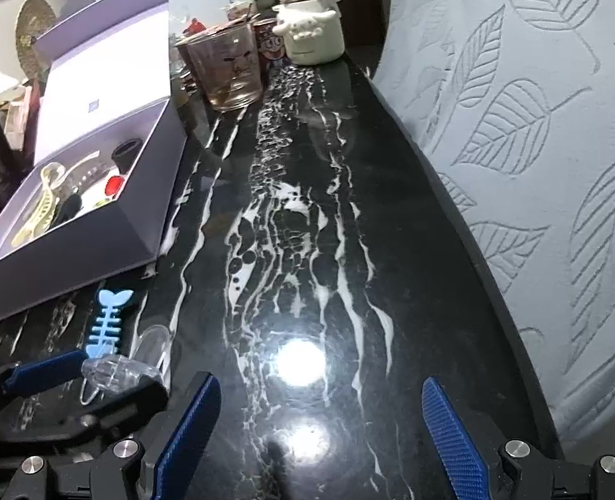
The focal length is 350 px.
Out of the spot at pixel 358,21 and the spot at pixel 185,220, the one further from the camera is the spot at pixel 358,21.
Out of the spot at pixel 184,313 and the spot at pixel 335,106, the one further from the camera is the spot at pixel 335,106.
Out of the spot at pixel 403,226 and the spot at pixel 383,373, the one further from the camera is the spot at pixel 403,226.
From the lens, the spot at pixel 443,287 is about 177 mm away.
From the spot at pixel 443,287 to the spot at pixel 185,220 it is 200 mm.
